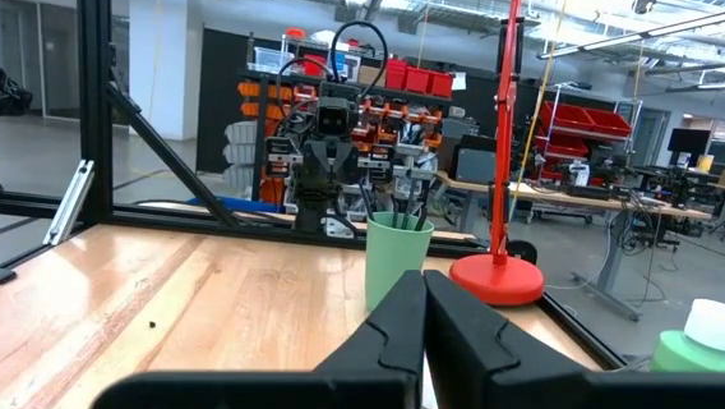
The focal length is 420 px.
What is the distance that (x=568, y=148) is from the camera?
4208 mm

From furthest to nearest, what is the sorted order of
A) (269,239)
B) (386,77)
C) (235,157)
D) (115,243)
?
1. (235,157)
2. (386,77)
3. (269,239)
4. (115,243)

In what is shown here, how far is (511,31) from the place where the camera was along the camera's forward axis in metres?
0.575

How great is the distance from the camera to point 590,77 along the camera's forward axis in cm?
482.3

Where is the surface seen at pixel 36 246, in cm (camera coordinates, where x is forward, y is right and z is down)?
(63.6, -48.8, 6.3)

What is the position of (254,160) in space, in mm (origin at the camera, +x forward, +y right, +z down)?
(2652, -676, -275)

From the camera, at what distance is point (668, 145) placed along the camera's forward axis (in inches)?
188.59

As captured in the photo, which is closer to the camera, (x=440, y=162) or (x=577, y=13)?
(x=440, y=162)

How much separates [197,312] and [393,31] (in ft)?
16.371

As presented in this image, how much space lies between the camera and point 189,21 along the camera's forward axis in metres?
4.620

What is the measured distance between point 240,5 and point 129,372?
4997mm

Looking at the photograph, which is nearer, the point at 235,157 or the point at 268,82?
the point at 268,82

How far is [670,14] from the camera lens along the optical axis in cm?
447.3

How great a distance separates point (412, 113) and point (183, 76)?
11.247ft

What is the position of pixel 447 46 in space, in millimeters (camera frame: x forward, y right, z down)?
(4963, 1016, -1878)

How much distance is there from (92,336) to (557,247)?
4032mm

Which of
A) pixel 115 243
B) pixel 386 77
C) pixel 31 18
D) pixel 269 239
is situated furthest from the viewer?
pixel 31 18

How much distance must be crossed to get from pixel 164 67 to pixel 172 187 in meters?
1.751

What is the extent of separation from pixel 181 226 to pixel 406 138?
167.6 centimetres

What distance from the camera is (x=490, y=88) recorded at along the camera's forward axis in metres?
4.279

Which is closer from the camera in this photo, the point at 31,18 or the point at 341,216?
the point at 341,216

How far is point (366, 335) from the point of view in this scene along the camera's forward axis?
0.225 ft

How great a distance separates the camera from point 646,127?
4801mm
